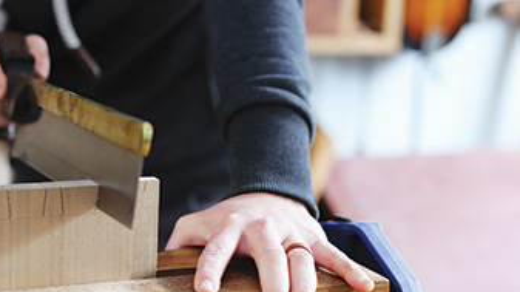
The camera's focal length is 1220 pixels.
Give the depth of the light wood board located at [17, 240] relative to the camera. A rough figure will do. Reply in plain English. I'd estimate 104 cm.
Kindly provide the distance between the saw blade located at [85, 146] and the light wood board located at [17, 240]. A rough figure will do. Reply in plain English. The distance is about 10 cm.
